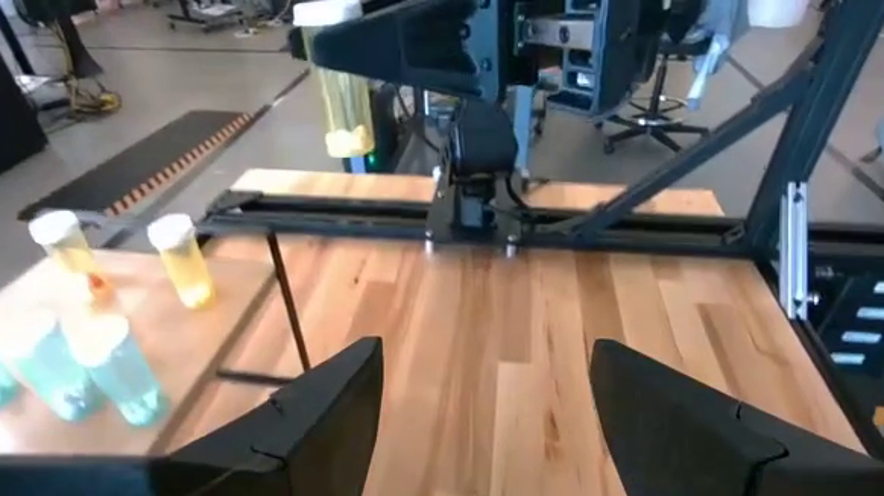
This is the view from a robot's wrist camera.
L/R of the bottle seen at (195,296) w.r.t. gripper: Left
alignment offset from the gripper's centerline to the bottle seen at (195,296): Left by 19cm / down by 8cm
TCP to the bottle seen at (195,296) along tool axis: 23cm
